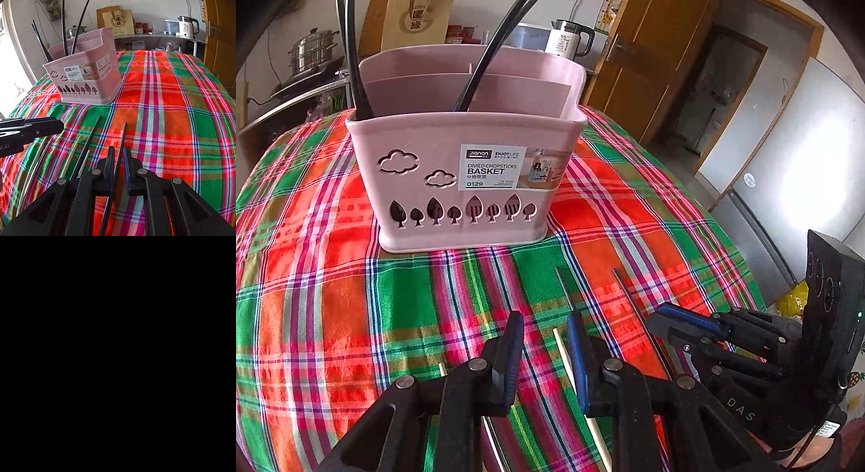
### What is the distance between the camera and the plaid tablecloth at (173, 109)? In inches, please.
6.8 inches or so.

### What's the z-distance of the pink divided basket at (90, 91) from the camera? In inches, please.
8.2 inches from the camera.

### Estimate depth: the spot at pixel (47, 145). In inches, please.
Depth: 6.7 inches.

